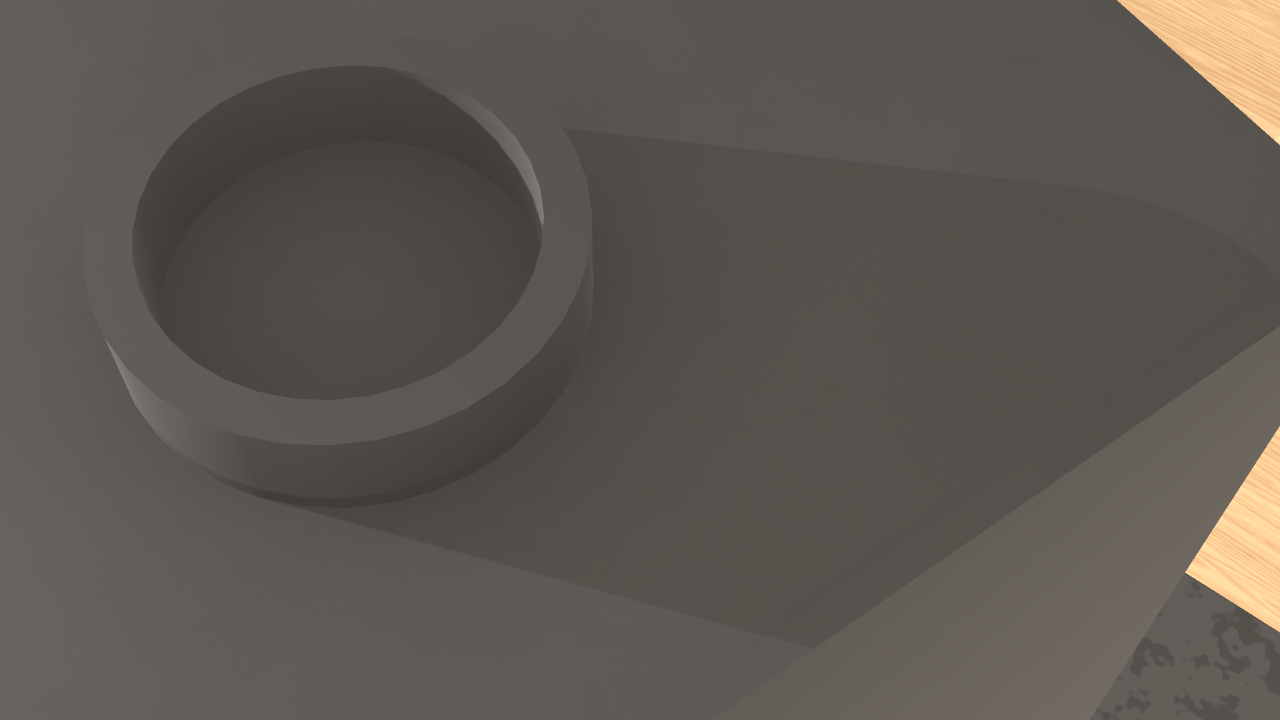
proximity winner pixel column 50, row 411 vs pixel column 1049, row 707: Pixel column 50, row 411.
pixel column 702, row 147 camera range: 14.8 inches.
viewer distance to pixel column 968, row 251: 14.3 inches.
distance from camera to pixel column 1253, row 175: 14.7 inches.
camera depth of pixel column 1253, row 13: 66.5 inches.
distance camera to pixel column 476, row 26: 15.4 inches.
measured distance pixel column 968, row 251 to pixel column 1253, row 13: 57.1 inches.
